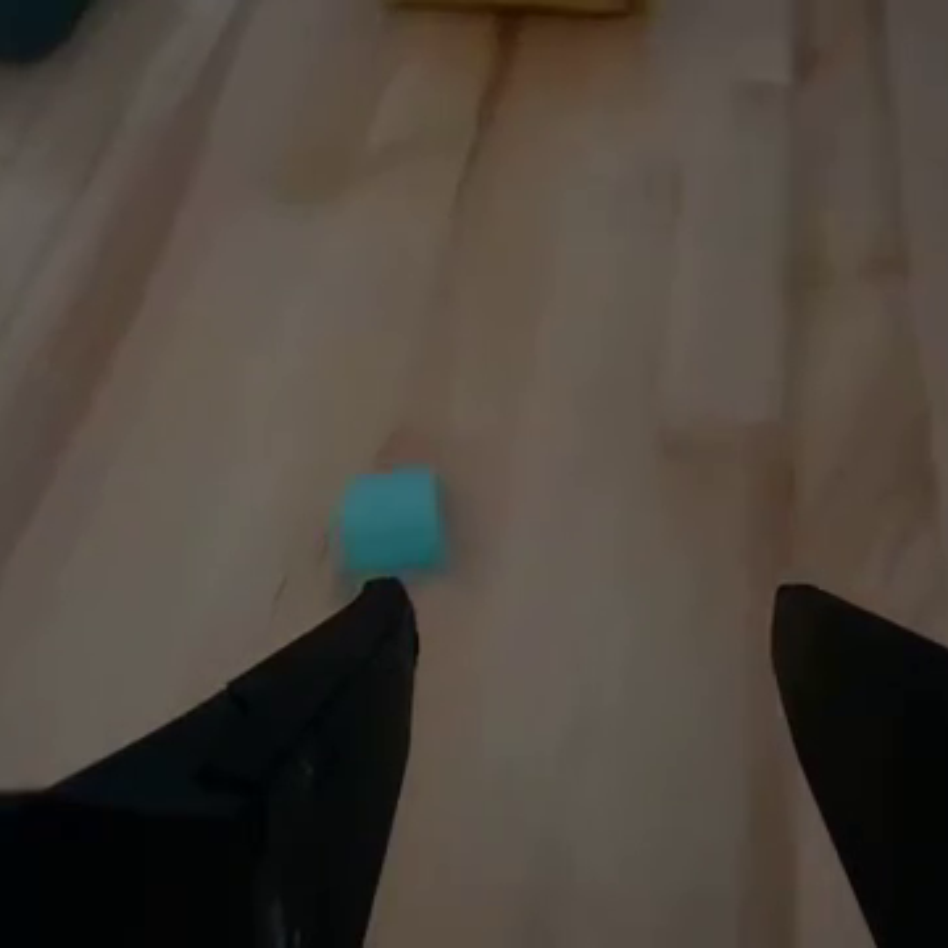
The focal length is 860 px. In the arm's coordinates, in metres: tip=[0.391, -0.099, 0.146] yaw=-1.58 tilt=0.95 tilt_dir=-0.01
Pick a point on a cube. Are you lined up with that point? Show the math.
Cube: pixel (385, 522)
Where the gripper would land if lowered straight down: (568, 854)
Gap right in the image ~ -0.054 m
Gap up in the image ~ 0.091 m
Image right, in the arm's axes = (cos(yaw), sin(yaw)) = (cos(-1.58), sin(-1.58)) = (-0.009, -1.000)
Image up, in the arm's axes = (-sin(yaw), cos(yaw)) = (1.000, -0.009)
Move = gap right * image right + gap up * image up = -0.054 * (-0.009, -1.000) + 0.091 * (1.000, -0.009) = (0.091, 0.053) m
Goal = tip + move = (0.391, -0.099) + (0.091, 0.053) = (0.482, -0.046) m
Length of the move = sqrt(0.091**2 + 0.053**2) = 0.105 m
Lined up (within 0.02 m)? 0.105 >= 0.02, so no
